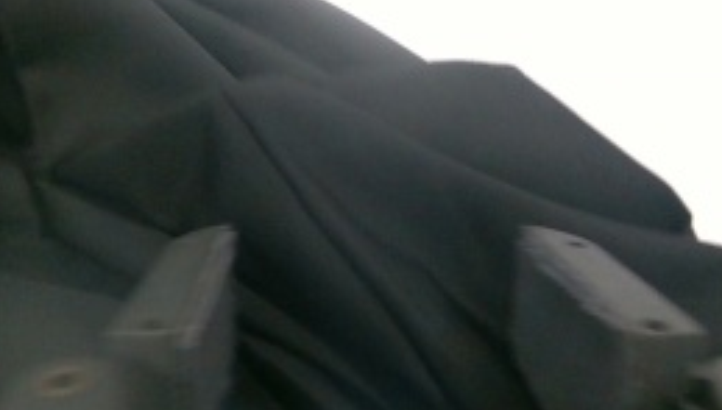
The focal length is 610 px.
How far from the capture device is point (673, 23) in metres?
0.217

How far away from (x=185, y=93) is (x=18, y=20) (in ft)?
0.131

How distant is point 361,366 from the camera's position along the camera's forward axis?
10.4cm

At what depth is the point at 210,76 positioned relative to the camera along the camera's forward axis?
135mm

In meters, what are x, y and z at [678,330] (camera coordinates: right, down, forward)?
(0.036, 0.014, 0.071)

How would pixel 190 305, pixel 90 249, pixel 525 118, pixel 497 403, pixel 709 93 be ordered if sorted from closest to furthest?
pixel 190 305 < pixel 497 403 < pixel 90 249 < pixel 525 118 < pixel 709 93

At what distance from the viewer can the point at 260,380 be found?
0.105m

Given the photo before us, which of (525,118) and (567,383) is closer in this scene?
(567,383)

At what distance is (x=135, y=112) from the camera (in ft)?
0.421

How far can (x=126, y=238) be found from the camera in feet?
0.395

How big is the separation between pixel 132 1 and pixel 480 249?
0.307 ft

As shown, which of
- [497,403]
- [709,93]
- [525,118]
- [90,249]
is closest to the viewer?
[497,403]

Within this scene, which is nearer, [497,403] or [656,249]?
[497,403]

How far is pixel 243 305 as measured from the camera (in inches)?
4.38

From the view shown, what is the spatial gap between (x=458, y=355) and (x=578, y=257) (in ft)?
0.082

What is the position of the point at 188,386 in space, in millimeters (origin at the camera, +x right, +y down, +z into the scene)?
(-19, 20, 65)

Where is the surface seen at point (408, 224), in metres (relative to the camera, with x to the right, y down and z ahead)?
(0.009, 0.004, 0.121)

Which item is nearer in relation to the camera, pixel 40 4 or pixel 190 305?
pixel 190 305

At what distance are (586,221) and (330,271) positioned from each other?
56 mm

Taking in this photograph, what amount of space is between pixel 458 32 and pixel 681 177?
0.082 meters

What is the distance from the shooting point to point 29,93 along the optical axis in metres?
0.130

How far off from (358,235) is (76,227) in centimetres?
5.7

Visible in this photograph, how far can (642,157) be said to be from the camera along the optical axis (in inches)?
7.07
